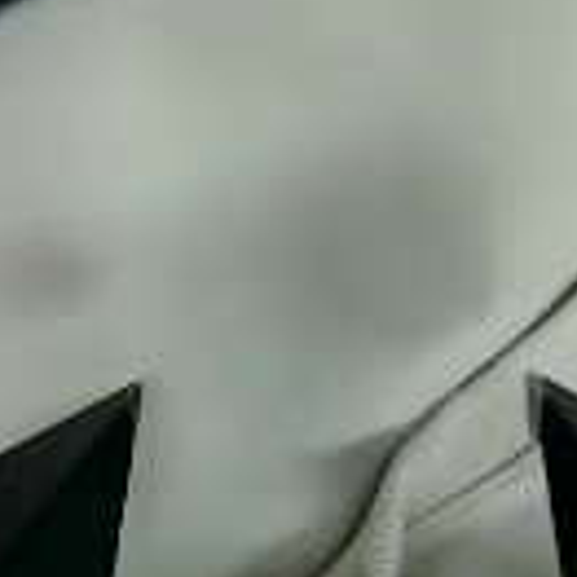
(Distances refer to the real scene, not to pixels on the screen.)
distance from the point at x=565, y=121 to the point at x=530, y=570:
0.10 m
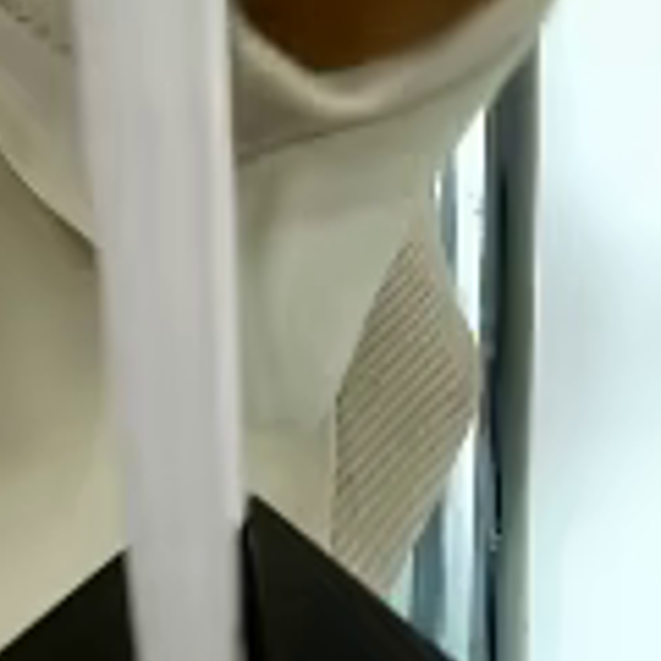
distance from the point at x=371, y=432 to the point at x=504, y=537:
0.05 m
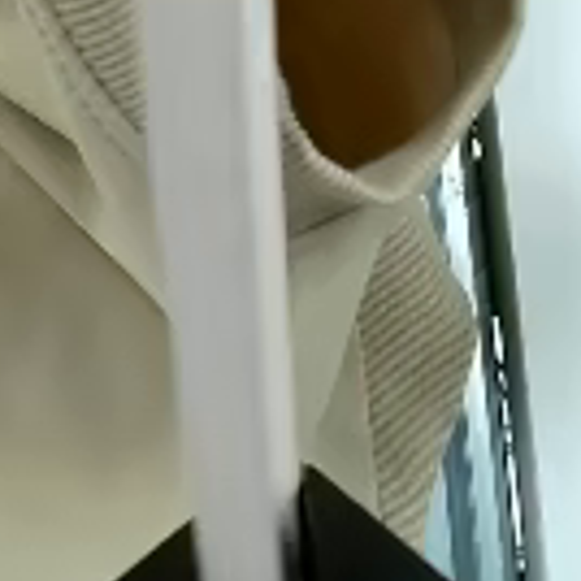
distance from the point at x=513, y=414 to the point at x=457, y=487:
0.03 m
